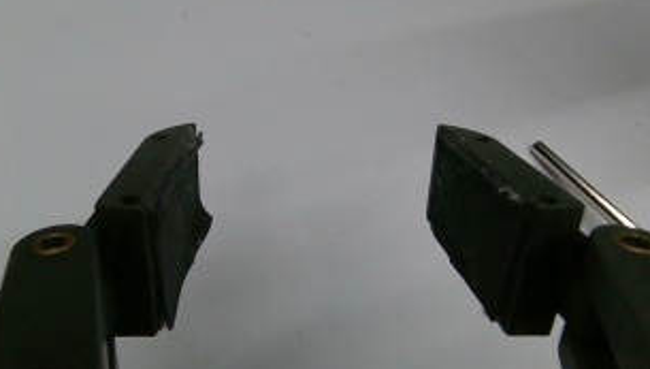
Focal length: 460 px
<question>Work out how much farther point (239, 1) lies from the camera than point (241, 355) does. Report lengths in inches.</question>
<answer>3.6 inches</answer>
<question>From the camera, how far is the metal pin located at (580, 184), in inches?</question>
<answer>8.0 inches</answer>
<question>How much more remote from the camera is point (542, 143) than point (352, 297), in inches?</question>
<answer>2.1 inches</answer>
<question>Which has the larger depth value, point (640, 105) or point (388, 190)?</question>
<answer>point (640, 105)</answer>
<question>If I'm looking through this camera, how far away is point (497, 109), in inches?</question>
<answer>8.8 inches</answer>
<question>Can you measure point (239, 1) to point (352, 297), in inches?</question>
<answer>6.3 inches</answer>
